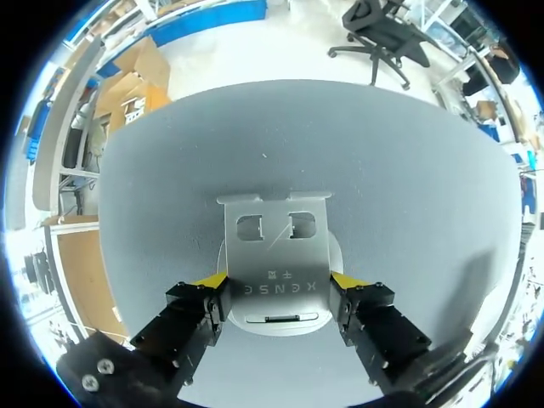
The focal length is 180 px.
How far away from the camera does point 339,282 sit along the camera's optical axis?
0.302 feet

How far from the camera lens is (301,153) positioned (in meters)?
0.156

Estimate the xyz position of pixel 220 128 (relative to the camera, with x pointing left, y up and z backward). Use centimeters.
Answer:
(5.8, 8.0, -15.6)

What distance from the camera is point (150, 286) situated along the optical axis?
0.157 meters

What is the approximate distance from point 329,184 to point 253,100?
114 millimetres

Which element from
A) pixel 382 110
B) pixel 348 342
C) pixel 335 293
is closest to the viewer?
pixel 348 342

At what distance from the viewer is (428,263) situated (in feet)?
0.514

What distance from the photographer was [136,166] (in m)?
0.157

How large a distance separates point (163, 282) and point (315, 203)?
18.1 centimetres

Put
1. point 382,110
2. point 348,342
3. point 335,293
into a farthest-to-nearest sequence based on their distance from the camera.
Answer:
point 382,110 → point 335,293 → point 348,342

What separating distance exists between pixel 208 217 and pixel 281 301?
0.101m

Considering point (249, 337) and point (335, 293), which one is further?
point (249, 337)

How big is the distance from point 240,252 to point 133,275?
0.582 feet

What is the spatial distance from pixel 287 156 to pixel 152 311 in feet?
0.807

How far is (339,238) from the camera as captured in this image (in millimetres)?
157

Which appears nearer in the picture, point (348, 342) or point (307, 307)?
point (348, 342)

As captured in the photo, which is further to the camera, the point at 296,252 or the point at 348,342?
the point at 296,252

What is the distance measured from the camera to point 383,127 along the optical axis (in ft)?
0.512

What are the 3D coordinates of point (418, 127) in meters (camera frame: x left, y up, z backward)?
(-0.174, 0.104, -0.156)

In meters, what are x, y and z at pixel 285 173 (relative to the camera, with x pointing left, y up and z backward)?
(-0.005, 0.032, -0.157)

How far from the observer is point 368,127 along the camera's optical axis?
15.6cm

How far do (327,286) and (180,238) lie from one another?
14.1cm

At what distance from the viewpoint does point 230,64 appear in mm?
922
